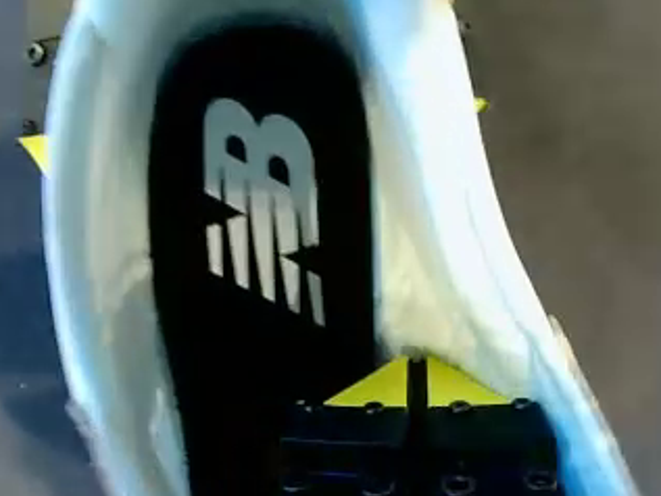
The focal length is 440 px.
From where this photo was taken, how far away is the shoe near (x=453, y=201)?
I'd say 72 mm.
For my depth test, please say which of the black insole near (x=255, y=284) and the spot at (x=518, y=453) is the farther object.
It's the black insole near (x=255, y=284).
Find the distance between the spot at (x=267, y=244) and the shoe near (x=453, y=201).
I get 57 mm.
